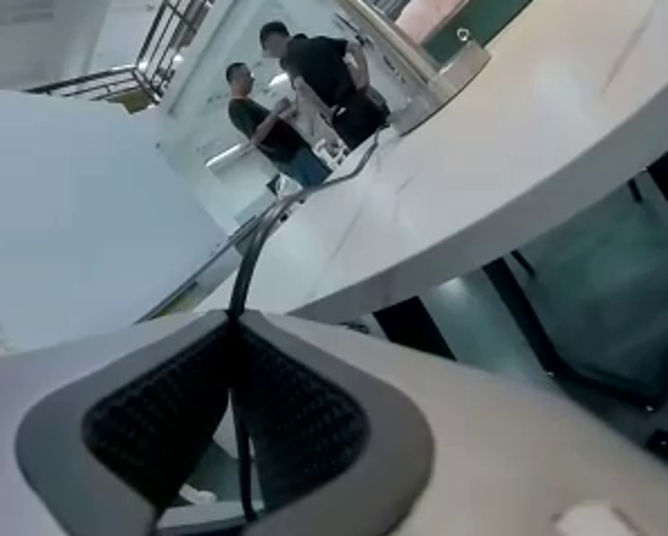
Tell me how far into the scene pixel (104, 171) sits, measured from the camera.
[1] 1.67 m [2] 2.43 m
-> [1]
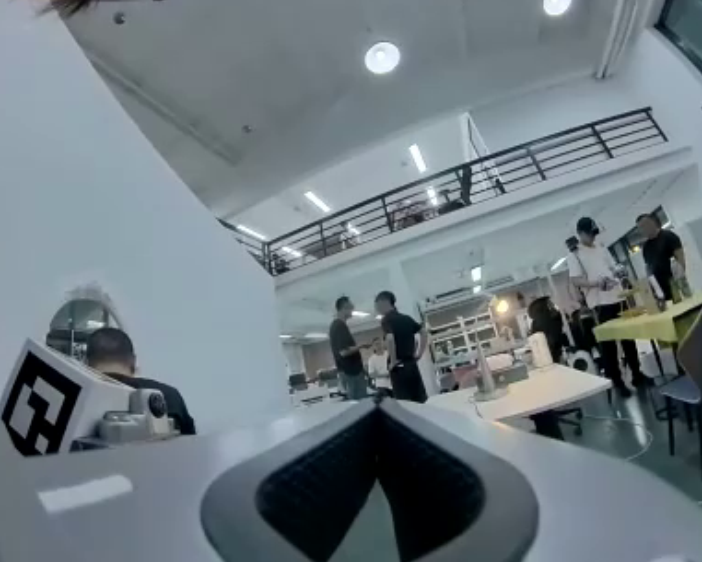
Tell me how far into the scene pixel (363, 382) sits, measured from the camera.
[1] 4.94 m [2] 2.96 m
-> [2]
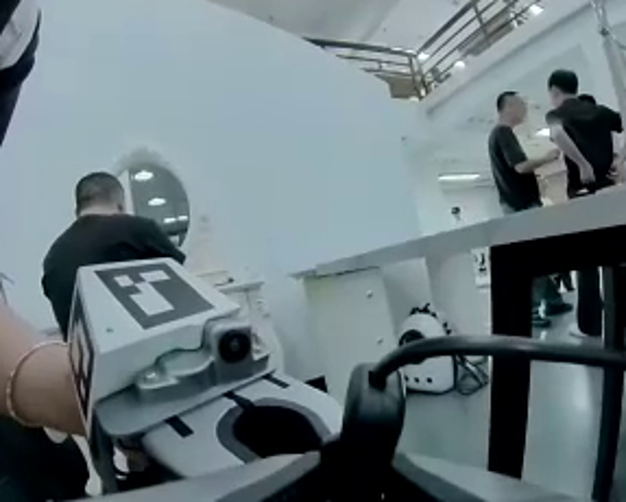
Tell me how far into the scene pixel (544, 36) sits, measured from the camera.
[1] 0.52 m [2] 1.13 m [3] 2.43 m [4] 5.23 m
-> [3]
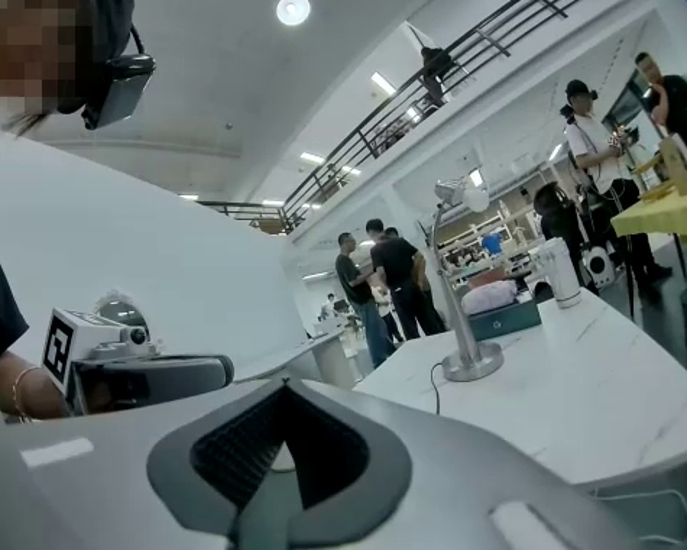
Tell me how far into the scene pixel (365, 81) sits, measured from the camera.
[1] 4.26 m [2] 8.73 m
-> [1]
